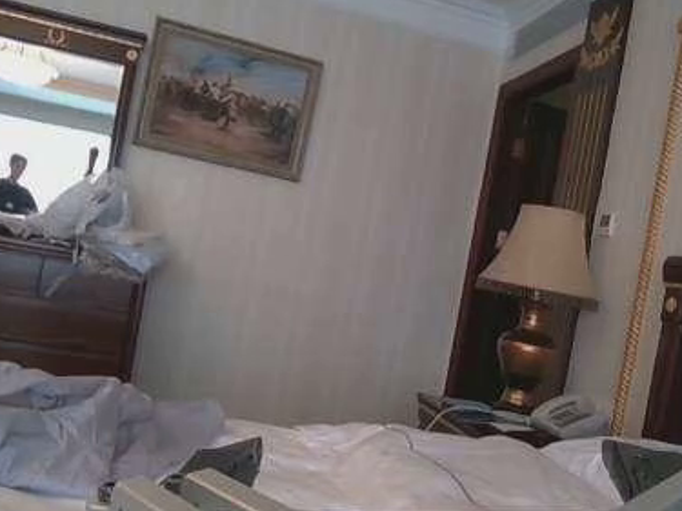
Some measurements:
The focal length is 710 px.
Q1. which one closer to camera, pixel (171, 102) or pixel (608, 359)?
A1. pixel (608, 359)

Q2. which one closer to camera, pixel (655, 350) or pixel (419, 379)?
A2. pixel (655, 350)

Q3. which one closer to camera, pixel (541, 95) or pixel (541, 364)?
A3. pixel (541, 364)

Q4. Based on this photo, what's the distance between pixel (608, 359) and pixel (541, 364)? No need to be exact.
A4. 22 cm

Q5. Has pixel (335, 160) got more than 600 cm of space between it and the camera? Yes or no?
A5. no

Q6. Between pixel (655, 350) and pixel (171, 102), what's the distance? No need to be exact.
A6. 233 cm

